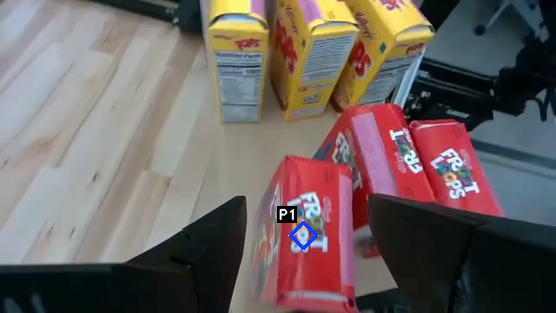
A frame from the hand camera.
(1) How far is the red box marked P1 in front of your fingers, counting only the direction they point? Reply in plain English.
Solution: The red box marked P1: 0.016m.
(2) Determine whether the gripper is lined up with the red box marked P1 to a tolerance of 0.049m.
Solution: yep
